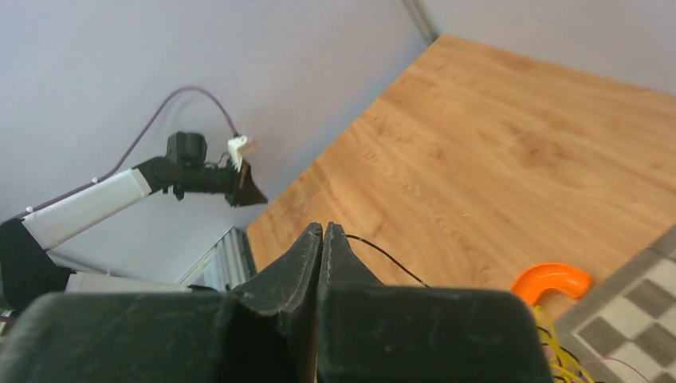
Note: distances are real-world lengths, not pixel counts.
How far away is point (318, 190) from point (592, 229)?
533 millimetres

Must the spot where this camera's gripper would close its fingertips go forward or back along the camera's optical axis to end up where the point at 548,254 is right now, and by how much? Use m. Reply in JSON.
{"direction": "forward", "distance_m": 0.289}

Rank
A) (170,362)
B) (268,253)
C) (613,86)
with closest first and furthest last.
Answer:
(170,362) → (613,86) → (268,253)

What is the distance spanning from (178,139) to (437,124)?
1.702ft

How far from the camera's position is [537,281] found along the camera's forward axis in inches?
16.38

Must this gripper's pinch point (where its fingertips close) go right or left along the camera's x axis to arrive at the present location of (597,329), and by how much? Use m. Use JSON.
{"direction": "right", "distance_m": 0.278}

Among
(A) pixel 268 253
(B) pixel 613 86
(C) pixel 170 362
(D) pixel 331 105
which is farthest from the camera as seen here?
(D) pixel 331 105

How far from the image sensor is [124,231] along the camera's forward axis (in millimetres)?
851

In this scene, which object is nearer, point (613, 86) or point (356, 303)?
point (356, 303)

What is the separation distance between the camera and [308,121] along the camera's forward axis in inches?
34.39

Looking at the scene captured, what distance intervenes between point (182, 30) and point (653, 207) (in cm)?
80.3

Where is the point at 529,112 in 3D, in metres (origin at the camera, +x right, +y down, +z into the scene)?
(0.326, -0.129, 0.567)

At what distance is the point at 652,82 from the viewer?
458 millimetres

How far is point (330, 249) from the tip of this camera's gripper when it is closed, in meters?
0.042

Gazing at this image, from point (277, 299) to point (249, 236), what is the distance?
33.59 inches

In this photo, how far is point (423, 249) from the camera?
0.556 meters

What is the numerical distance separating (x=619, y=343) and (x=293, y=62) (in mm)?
734

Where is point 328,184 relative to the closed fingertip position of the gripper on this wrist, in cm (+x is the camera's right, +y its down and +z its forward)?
(-0.7, -2.9, 65.0)

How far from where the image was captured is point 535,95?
577mm

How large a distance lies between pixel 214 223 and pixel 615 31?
90.5 cm

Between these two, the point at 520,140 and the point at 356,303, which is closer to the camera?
the point at 356,303

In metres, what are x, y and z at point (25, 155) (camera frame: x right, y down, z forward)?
(-0.625, -0.069, 0.684)

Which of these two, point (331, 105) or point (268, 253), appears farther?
point (331, 105)

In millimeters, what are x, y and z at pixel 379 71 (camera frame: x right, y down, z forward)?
(114, -301, 872)

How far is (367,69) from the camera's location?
85.8cm

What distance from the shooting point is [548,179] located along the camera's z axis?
1.607ft

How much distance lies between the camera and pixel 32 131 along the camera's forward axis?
2.192 feet
